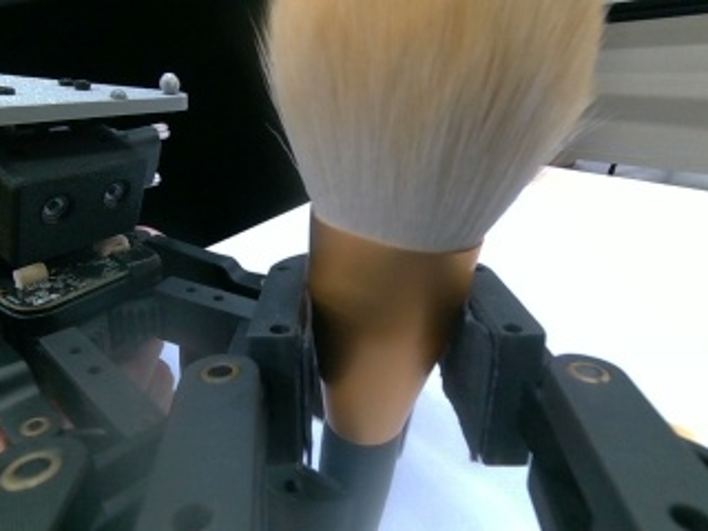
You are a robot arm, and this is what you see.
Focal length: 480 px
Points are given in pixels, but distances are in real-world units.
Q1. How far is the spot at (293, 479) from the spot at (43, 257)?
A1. 107 millimetres.

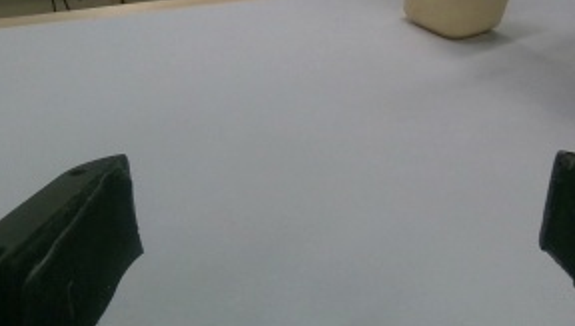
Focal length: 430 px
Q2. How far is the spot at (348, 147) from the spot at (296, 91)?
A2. 73 millimetres.

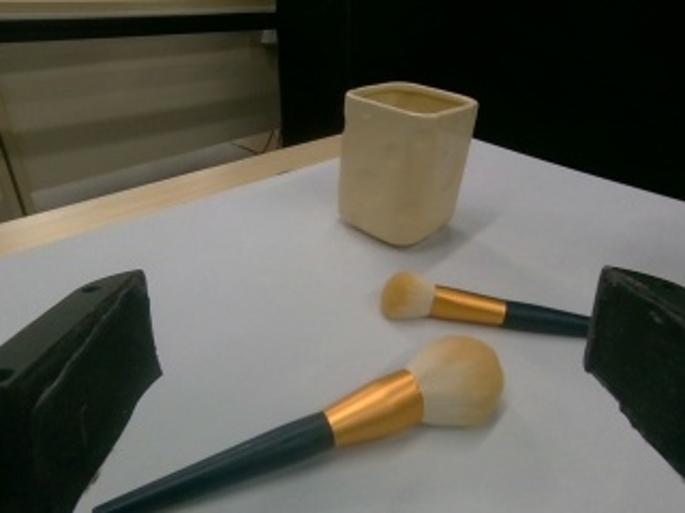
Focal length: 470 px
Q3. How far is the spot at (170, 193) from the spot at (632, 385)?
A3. 462 millimetres.

